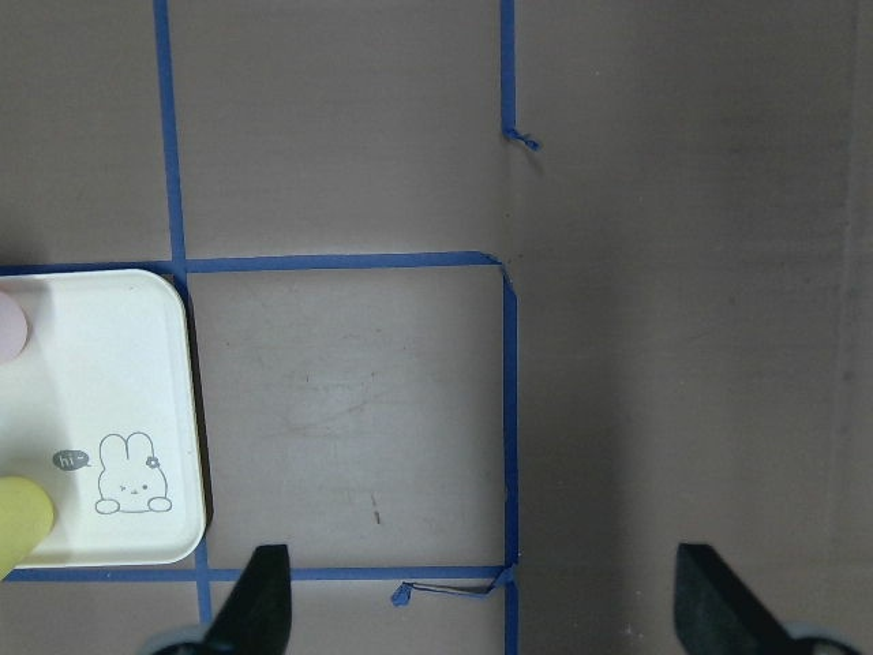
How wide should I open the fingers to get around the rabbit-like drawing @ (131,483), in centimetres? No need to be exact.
About 5 cm.
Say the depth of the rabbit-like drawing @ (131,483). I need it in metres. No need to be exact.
The depth is 0.48 m.
